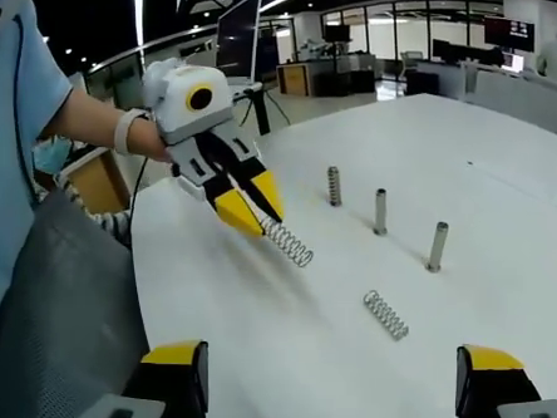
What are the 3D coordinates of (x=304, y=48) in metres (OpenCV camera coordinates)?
(0.379, -3.311, 4.754)

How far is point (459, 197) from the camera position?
33.3 cm

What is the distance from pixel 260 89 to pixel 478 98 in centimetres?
96.1

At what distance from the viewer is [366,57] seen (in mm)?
4505

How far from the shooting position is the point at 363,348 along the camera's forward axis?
0.632 ft

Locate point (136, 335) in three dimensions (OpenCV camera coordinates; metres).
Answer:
(-0.182, 0.146, 0.266)

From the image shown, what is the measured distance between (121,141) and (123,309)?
0.208 meters

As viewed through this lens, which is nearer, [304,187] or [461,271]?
[461,271]

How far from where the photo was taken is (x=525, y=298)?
0.172 metres

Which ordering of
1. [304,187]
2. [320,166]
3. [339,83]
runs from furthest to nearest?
[339,83] → [320,166] → [304,187]

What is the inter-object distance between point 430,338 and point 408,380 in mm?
46

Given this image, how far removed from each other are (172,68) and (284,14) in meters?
6.812

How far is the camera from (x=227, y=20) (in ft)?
2.107

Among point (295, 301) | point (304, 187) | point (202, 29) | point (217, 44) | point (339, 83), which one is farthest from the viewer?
point (202, 29)

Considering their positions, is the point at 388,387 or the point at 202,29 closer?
the point at 388,387

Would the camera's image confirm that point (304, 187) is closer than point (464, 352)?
No

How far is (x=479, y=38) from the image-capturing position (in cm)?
335.5

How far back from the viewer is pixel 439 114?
27.30 inches

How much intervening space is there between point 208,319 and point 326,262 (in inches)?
5.61

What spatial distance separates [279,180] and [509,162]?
48.6 centimetres

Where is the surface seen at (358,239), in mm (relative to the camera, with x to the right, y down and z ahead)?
(95, 36, 307)

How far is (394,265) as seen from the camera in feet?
0.852

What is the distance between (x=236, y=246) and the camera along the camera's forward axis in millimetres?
344
